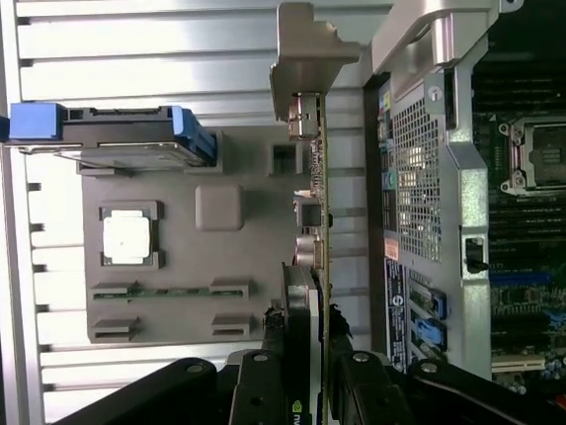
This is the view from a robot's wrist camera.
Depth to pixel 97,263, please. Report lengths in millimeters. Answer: 373 mm
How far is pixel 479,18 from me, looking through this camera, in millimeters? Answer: 221 mm
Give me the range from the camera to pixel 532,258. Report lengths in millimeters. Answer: 376 mm
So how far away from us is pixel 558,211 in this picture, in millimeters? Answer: 373 mm
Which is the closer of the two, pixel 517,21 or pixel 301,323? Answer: pixel 301,323
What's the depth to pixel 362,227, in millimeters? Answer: 392 mm
